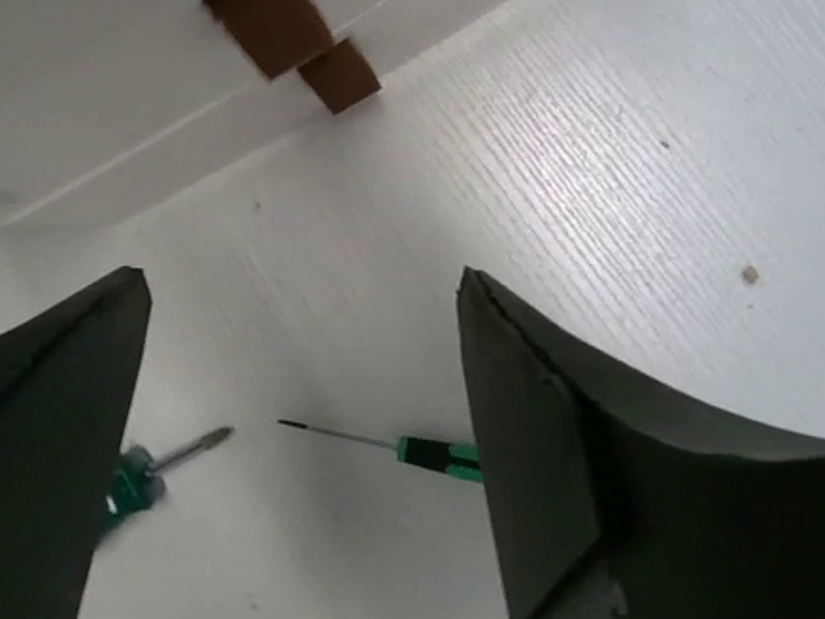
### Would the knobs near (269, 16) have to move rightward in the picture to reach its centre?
Yes.

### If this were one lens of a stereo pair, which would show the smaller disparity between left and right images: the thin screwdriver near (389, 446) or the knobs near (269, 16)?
The thin screwdriver.

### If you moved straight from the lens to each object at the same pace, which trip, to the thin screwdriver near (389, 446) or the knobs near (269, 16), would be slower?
The thin screwdriver.

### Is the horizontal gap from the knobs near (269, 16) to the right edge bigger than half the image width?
Yes.

